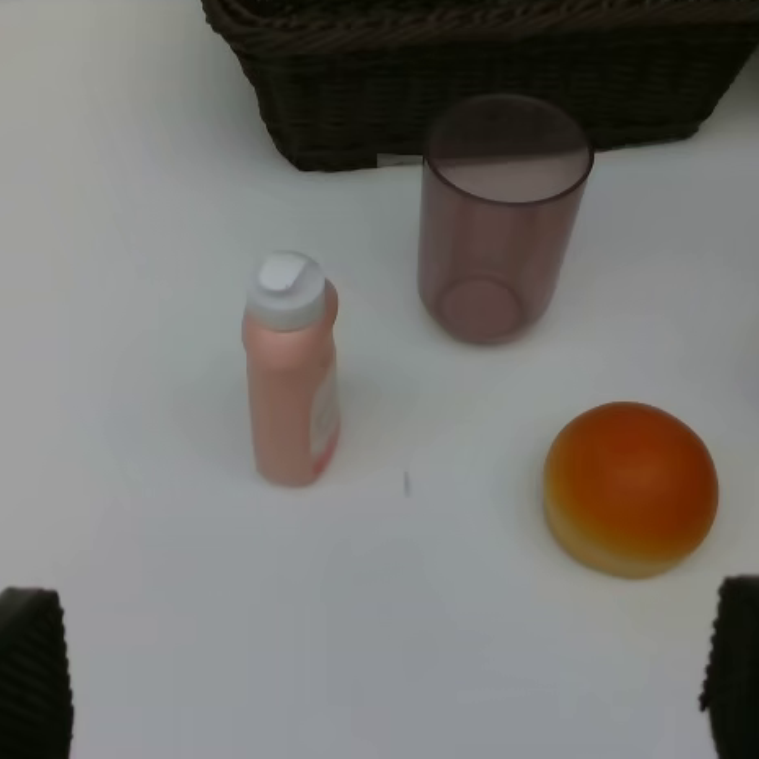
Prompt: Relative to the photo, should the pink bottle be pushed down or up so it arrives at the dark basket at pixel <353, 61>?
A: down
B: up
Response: B

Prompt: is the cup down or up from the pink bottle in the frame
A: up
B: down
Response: A

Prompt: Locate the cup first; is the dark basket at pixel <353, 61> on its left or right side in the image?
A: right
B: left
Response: B

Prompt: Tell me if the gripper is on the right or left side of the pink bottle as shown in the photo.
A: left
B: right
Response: B

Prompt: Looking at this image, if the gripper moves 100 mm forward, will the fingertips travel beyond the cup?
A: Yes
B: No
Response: B

